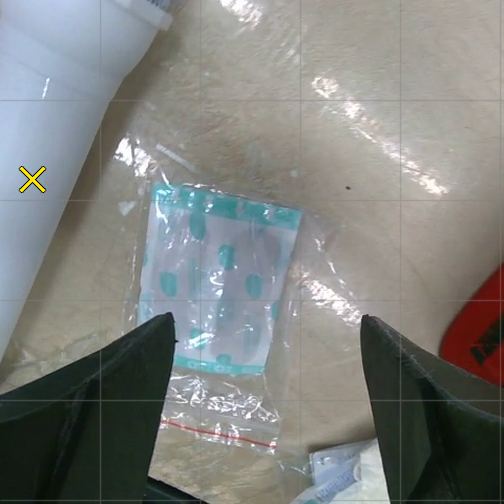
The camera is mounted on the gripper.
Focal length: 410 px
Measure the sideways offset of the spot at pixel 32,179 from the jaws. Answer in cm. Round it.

Left: 8 centimetres

